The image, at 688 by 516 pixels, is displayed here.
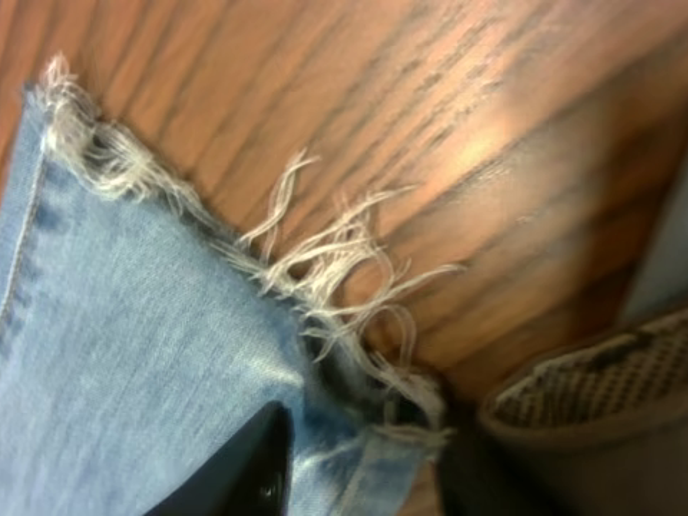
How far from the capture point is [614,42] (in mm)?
64

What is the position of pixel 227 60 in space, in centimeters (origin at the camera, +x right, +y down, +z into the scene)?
(-2.3, -3.9, 9.3)

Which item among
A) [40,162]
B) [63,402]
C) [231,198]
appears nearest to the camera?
[231,198]

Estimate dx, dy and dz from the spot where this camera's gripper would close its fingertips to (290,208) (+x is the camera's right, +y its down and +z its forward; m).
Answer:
(-0.014, -0.045, 0.002)

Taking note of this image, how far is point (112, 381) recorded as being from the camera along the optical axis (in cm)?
14.2

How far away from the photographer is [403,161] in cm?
8.3

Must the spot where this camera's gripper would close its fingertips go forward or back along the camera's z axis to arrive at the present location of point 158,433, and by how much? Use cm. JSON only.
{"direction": "forward", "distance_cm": 4.5}

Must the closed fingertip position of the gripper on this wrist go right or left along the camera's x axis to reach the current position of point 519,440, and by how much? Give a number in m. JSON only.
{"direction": "right", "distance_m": 0.024}

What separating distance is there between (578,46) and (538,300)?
0.041 metres

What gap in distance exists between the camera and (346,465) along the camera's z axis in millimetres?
109

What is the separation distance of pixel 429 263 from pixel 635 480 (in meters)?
0.046

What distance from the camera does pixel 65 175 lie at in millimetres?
124

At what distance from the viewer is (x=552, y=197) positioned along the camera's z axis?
0.074 m

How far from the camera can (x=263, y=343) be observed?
0.367 feet

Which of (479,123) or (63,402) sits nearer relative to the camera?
(479,123)

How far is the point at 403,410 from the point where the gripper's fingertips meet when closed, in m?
0.010

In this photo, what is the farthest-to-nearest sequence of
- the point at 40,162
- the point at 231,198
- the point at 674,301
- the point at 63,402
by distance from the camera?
the point at 63,402, the point at 40,162, the point at 231,198, the point at 674,301

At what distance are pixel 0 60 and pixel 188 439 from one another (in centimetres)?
11.2

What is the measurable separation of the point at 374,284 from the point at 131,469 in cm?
11.4

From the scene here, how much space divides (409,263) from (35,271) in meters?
0.118

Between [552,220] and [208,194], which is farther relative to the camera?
[208,194]

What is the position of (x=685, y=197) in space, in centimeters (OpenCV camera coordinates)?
(5.0, -0.9, 6.6)

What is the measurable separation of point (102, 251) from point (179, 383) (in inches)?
1.62

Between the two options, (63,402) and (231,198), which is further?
(63,402)

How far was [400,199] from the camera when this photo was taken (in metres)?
0.086

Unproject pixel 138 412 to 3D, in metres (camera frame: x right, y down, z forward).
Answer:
(-0.061, 0.046, 0.141)

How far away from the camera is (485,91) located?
0.242 feet
